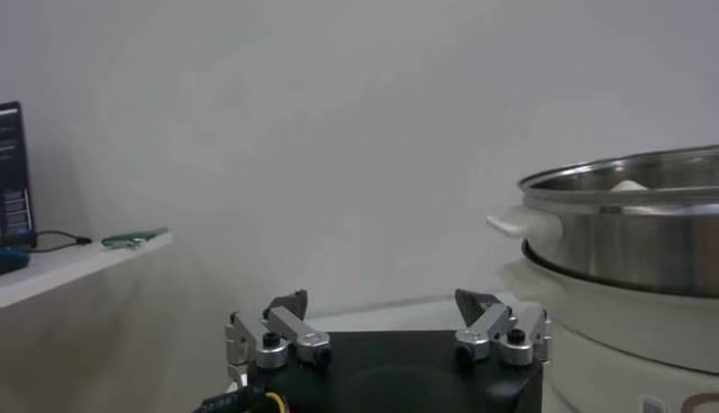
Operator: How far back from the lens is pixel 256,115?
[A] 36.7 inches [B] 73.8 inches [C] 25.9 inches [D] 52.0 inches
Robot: [C] 25.9 inches
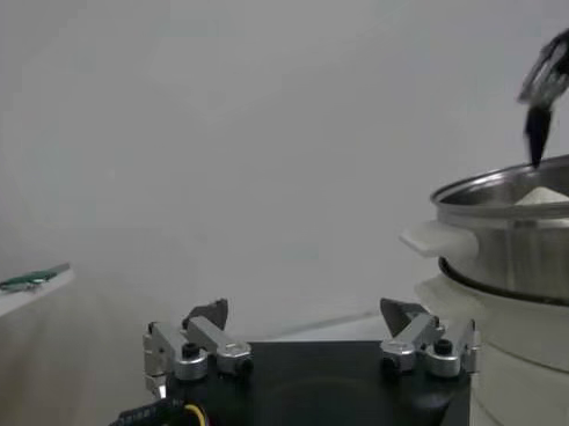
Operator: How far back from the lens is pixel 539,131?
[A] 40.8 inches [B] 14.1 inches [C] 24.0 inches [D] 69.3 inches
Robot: [B] 14.1 inches
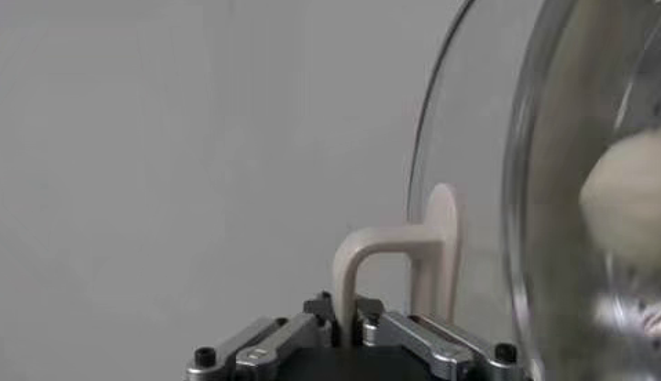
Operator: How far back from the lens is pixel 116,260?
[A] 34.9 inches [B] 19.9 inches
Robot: [B] 19.9 inches
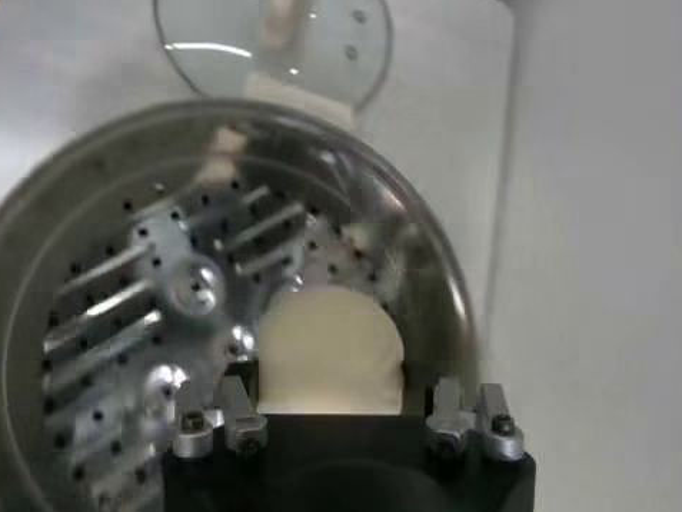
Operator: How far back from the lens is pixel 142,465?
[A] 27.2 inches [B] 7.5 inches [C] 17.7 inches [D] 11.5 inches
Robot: [D] 11.5 inches
